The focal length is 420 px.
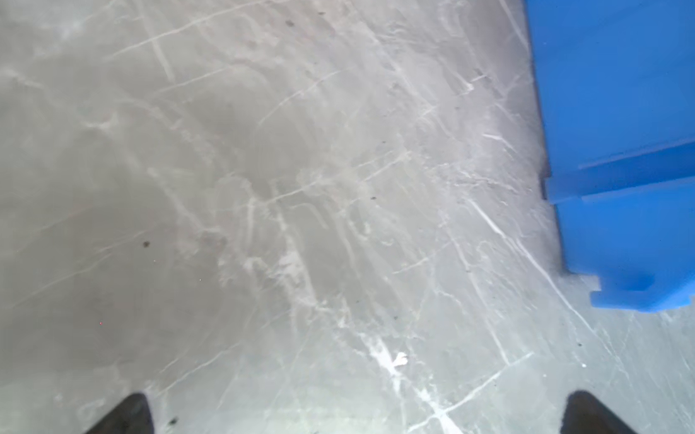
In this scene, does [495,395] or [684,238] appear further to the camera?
[495,395]

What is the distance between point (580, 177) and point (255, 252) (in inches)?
7.39

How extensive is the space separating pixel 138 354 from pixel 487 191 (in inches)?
7.52

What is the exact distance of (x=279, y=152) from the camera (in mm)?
195

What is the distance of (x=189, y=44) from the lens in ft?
0.595

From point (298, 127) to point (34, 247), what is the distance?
0.109m

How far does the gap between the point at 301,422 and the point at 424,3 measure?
0.716 feet

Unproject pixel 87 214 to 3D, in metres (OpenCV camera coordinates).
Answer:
(-0.095, -0.002, 0.160)

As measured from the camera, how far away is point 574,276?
0.902 feet

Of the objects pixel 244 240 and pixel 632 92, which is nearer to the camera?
pixel 244 240

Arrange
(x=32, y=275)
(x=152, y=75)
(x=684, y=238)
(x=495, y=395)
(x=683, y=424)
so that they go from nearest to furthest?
1. (x=32, y=275)
2. (x=152, y=75)
3. (x=684, y=238)
4. (x=495, y=395)
5. (x=683, y=424)

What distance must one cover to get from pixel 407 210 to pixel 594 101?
13.0 centimetres

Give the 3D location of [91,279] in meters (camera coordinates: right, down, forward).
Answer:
(-0.092, 0.020, 0.159)

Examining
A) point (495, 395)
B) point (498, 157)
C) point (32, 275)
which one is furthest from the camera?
point (498, 157)

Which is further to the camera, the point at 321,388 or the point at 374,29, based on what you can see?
the point at 374,29

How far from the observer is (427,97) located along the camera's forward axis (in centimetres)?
23.7

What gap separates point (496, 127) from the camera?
259 millimetres

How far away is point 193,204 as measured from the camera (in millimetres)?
177

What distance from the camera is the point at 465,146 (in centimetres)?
24.6

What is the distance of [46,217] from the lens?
155mm

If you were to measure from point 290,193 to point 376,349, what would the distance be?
0.080 metres

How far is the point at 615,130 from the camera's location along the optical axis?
228 millimetres

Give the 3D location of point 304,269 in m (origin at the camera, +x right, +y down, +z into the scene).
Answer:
(-0.019, 0.021, 0.195)
